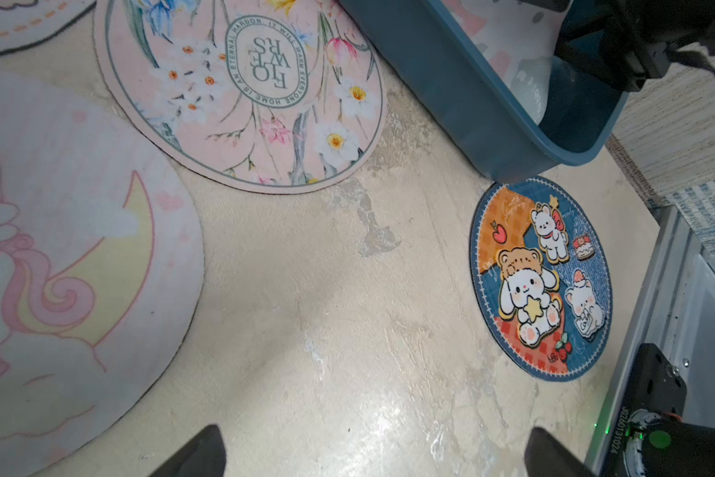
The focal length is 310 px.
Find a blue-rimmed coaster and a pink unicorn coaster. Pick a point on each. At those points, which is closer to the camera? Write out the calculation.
Blue-rimmed coaster: at (540, 269), depth: about 27.9 cm
Pink unicorn coaster: at (80, 258), depth: about 14.7 cm
Depths: 14.7 < 27.9
Answer: pink unicorn coaster
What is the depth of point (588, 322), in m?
0.294
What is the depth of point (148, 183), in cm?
16.5
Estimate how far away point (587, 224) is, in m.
0.323
